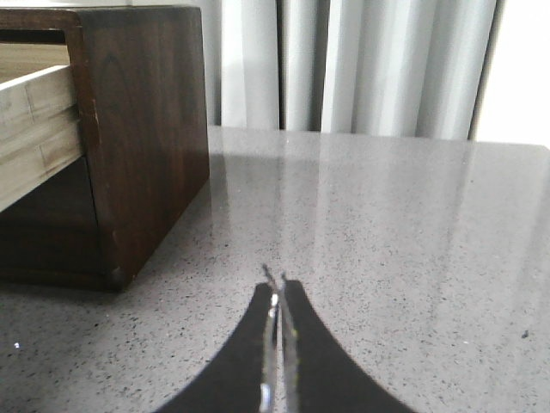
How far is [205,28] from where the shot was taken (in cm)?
73.2

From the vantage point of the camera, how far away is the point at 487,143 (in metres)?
0.721

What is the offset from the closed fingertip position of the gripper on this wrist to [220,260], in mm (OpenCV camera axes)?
(-54, 26, 267)

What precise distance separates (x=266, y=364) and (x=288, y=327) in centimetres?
1.3

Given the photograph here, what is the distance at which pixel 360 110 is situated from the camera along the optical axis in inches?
30.14

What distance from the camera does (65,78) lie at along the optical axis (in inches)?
10.41

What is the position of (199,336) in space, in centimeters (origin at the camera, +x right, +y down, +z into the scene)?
(-5.5, 9.8, 29.7)

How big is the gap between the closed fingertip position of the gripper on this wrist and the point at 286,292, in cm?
1.5

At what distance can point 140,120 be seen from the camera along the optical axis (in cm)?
33.9

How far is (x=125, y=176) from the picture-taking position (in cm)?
32.1

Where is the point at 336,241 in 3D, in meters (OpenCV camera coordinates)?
(0.058, 0.044, 0.419)

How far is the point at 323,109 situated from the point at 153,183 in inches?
17.48

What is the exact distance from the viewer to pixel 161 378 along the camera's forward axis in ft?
0.865

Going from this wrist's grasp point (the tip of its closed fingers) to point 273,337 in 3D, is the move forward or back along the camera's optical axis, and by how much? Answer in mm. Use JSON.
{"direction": "back", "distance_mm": 29}

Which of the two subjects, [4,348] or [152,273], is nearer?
[4,348]

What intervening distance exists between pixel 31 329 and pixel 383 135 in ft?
2.039

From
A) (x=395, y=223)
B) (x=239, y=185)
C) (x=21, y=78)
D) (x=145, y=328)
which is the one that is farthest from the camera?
(x=239, y=185)

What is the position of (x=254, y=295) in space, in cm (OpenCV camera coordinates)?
(-0.6, 2.4, 10.5)

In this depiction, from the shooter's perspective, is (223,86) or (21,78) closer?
(21,78)

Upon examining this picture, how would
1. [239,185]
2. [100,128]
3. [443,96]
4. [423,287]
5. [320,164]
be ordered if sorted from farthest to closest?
[443,96] → [320,164] → [239,185] → [423,287] → [100,128]

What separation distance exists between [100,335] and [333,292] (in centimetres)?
17.7

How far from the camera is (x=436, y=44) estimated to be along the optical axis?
69.5 cm

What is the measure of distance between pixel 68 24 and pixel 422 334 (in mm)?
307

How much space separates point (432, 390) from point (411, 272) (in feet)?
0.414

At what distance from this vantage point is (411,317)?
0.319 meters

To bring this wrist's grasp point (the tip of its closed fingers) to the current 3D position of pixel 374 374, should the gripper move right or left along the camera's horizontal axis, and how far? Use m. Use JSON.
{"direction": "right", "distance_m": 0.060}

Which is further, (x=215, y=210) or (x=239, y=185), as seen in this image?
(x=239, y=185)
